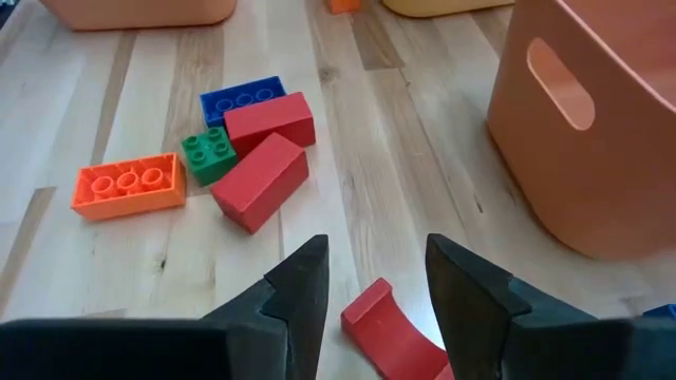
1. What left/right and up/down correction puts the small green block near (207, 148) dead ahead of the jaws (centimeters)?
Just 10.7 cm to the left and 0.0 cm up.
2. What vertical correction in the tool frame aligns the tool tip with the curved red block near (407, 358) (centimeters)?
A correction of 8.8 cm down.
3. Along the gripper's forward direction, how far do the fingertips have left to the curved red block near (407, 358) (centimeters)?
4.0 cm more.
4. How far is the orange studded block near (125, 188) from my fingertips (centimeters)?
It's 18.9 cm.
5. how far forward must the claw go to be level with the small green block near (207, 148)
(Unit: centimeters)
The small green block near (207, 148): 14.4 cm.
